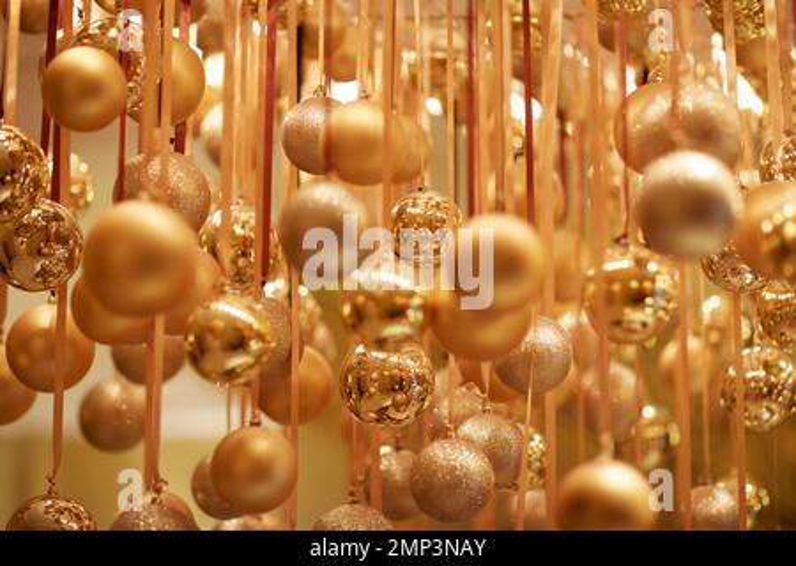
the gold christmas ornament ball at (140, 259) - width	0.08 metres
the shiny reflective bauble at (688, 204) width, estimated	0.08 metres
distance from the gold christmas ornament ball at (140, 259) to the shiny reflective bauble at (688, 204)	0.39 metres
